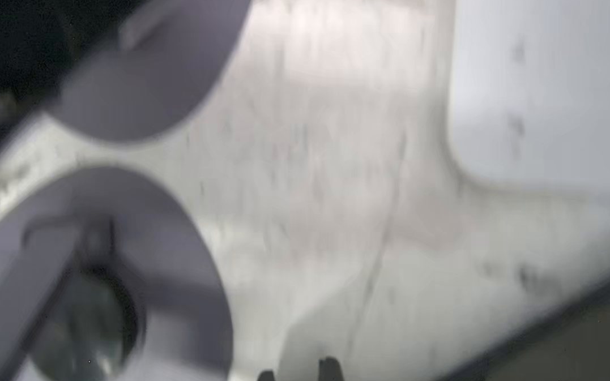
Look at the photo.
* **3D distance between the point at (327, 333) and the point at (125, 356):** 5.8 cm
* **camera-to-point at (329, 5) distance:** 10.1 cm
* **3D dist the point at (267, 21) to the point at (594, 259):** 9.7 cm
